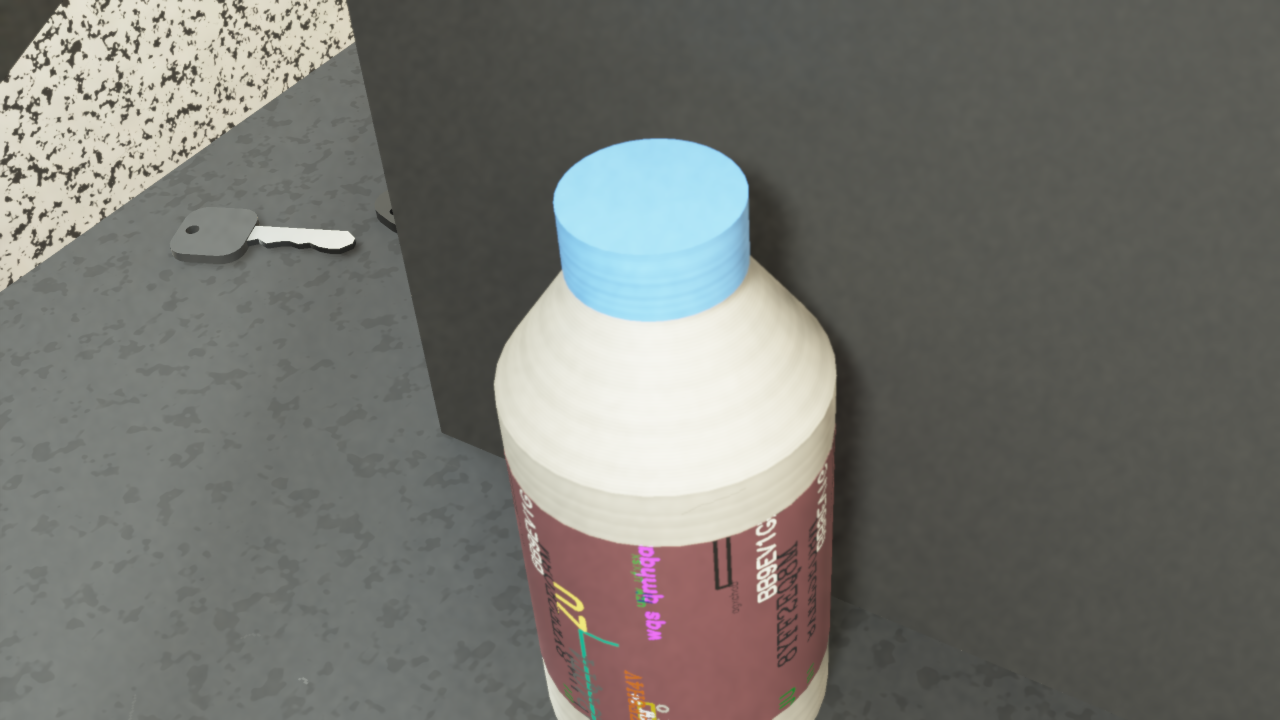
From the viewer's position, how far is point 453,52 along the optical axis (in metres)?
0.282

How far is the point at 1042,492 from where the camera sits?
27.0 centimetres

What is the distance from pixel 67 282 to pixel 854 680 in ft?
0.823

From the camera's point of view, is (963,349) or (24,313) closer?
(963,349)

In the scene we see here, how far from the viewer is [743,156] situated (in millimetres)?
259

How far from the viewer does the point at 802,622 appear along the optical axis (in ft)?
0.896

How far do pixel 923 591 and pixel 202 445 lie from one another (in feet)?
0.589

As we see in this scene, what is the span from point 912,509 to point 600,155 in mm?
100

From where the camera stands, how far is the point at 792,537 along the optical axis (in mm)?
254

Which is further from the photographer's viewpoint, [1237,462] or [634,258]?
[1237,462]

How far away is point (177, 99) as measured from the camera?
914 millimetres

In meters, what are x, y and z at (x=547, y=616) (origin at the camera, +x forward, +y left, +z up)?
(0.276, 0.017, -0.047)

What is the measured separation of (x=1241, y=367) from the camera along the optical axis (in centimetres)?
23.0

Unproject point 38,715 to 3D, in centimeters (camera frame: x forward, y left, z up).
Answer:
(31.4, 12.6, -7.4)

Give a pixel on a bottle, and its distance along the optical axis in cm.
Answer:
(671, 452), 23.4 cm

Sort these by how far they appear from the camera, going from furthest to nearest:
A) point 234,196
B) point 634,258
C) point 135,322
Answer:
point 234,196, point 135,322, point 634,258

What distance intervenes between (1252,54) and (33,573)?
0.277 m

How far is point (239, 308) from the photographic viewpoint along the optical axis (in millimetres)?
409
